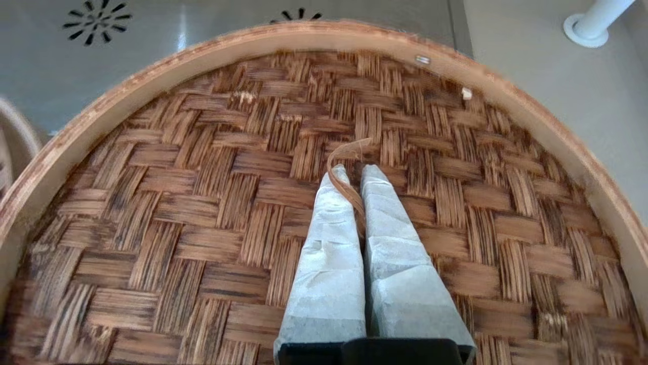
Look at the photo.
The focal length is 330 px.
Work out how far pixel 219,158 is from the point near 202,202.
1.0 inches

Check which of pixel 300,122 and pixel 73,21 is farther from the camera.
pixel 73,21

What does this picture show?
A gripper with two wrapped fingers is holding or touching a thin curved strip above a round woven tray on a grey surface.

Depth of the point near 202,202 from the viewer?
6.1 inches

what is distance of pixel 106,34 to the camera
16.8 inches

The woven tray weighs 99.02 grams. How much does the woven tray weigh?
99.02 grams

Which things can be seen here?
A round woven tray, a thin curved brown strip, two wrapped gripper fingers, a grey surface with dark slotted patterns, and part of a white post are in view.

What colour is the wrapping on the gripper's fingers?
The wrapping is white.

